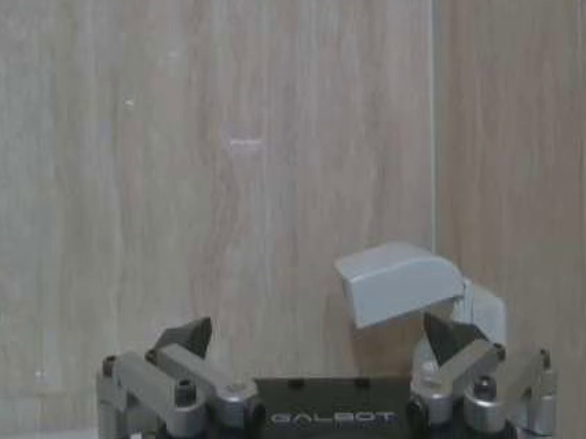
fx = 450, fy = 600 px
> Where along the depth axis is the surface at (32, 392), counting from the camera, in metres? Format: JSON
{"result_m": 0.458}
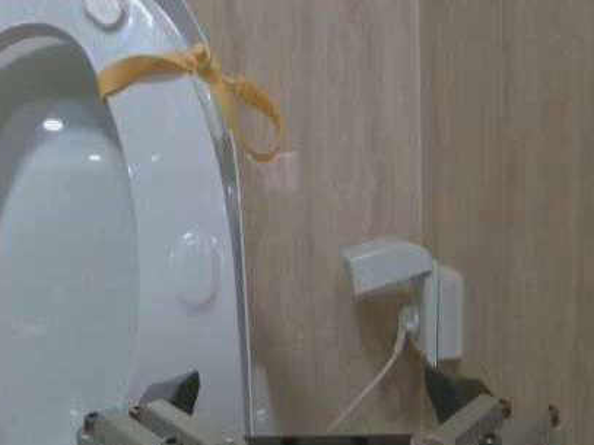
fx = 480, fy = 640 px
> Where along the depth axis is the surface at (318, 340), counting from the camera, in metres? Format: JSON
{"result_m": 0.676}
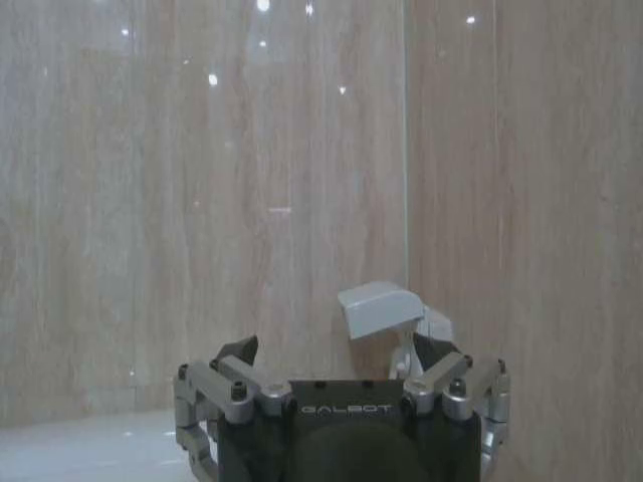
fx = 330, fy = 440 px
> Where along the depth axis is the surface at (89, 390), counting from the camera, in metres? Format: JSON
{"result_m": 0.469}
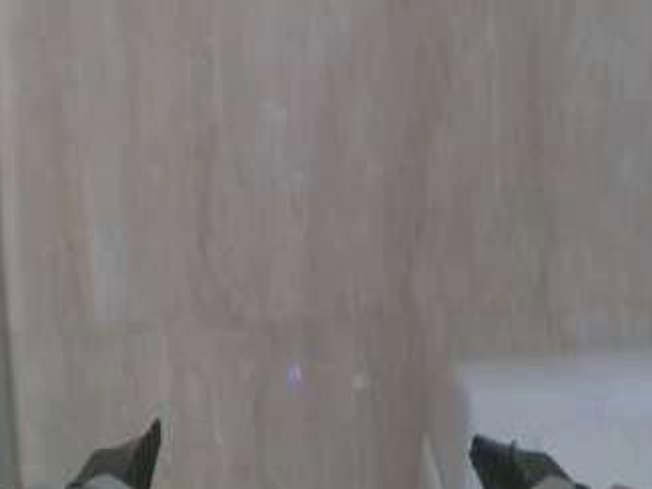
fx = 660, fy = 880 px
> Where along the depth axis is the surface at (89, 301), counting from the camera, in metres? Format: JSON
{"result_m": 0.528}
